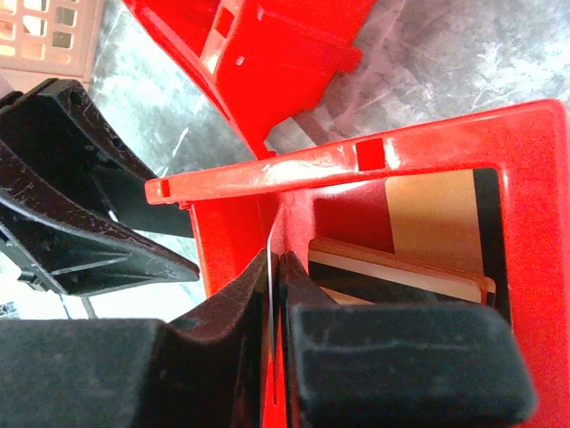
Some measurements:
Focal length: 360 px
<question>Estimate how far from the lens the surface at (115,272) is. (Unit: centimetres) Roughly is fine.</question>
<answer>Approx. 21 cm</answer>
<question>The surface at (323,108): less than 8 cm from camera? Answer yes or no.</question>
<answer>No</answer>
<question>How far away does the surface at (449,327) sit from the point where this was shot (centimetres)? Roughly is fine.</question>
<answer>Approx. 3 cm</answer>
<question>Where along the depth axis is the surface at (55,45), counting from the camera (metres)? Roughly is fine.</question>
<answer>Approx. 0.31 m</answer>
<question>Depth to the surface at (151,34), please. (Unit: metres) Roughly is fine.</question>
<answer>Approx. 0.20 m</answer>
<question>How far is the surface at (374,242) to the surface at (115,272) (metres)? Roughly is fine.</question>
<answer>Approx. 0.15 m</answer>
